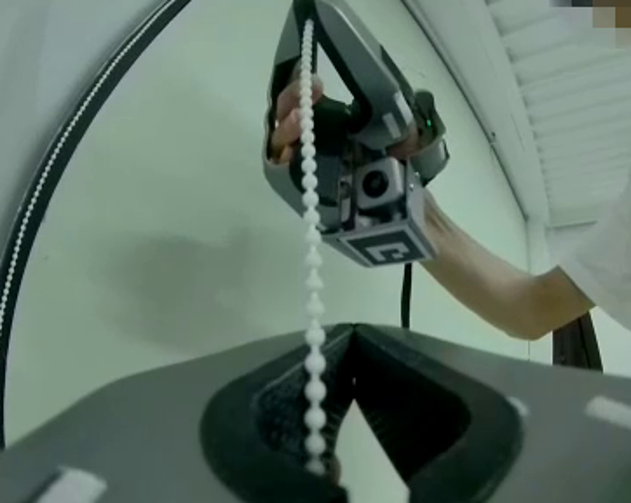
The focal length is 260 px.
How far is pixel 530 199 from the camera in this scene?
2.09m

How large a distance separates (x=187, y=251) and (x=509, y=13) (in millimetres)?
1698

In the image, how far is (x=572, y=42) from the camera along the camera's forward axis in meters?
0.74

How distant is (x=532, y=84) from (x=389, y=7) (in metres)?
1.25

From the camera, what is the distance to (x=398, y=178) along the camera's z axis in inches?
5.84

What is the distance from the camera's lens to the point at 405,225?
14.9 cm

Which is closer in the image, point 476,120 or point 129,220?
point 129,220

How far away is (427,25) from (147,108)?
3.873ft

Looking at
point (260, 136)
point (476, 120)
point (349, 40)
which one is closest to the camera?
point (349, 40)

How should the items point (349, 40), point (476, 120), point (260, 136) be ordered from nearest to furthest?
1. point (349, 40)
2. point (260, 136)
3. point (476, 120)

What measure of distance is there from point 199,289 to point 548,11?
1.81m

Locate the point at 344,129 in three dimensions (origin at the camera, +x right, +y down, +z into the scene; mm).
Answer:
(20, -92, 182)

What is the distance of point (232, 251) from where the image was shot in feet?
0.97

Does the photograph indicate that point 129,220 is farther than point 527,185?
No

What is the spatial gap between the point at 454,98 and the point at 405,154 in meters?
1.19

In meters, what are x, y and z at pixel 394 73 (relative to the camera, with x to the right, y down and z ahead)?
(0.047, -0.109, 0.133)

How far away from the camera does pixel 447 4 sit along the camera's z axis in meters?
0.70

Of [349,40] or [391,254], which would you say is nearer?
[349,40]

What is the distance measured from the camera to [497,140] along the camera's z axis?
4.530 ft

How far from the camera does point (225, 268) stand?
0.947ft

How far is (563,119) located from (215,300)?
2386mm

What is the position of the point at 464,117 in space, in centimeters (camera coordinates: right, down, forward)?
(73.4, -64.9, 105.4)

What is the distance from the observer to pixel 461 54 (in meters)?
0.90
